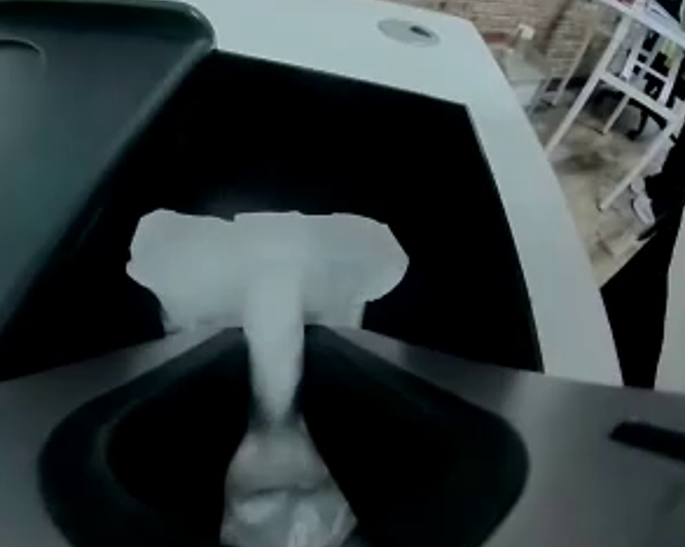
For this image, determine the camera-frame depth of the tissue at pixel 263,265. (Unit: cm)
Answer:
around 11.2 cm
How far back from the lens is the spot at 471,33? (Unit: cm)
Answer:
around 41.2 cm
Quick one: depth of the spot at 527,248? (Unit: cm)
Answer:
around 22.8 cm
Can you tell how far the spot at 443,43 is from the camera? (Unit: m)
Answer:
around 0.371 m
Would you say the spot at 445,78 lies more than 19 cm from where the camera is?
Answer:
yes
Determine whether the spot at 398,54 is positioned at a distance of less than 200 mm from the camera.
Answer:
no
